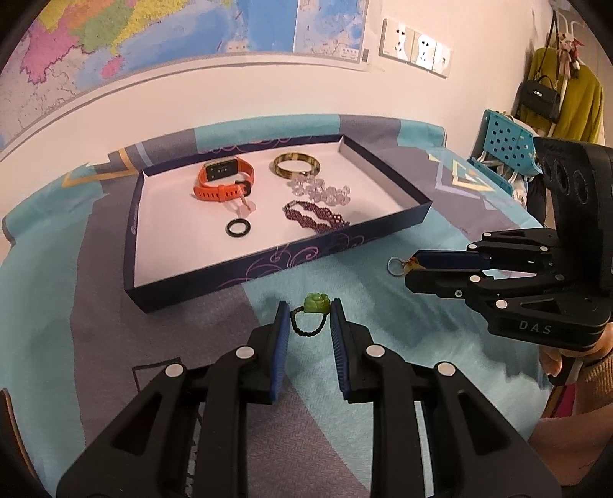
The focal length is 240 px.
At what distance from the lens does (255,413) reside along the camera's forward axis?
0.112 metres

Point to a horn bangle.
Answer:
(297, 165)

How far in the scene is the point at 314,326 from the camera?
0.158 m

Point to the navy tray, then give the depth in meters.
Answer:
(268,264), 0.173 meters

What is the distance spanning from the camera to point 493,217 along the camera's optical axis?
290mm

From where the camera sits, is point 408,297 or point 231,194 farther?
point 231,194

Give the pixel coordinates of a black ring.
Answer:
(238,228)

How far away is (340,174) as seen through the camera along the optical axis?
0.303 m

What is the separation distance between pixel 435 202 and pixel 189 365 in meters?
0.333

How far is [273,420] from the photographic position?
11.0cm

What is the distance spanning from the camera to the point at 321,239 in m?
0.182

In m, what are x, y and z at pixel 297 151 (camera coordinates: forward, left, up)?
(0.318, 0.015, 0.137)

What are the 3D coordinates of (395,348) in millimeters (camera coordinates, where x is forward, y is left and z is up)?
(150, -63, -73)

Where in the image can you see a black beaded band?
(307, 335)

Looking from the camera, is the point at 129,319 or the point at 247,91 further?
the point at 247,91

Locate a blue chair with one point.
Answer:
(505,141)

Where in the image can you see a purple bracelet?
(316,216)

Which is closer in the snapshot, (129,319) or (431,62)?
(129,319)

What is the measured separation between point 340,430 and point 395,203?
24.7 centimetres

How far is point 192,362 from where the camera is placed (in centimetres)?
12.8

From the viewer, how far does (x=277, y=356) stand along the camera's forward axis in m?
0.081

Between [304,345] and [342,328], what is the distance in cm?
6.6

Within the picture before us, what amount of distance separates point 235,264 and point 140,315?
9.0 centimetres
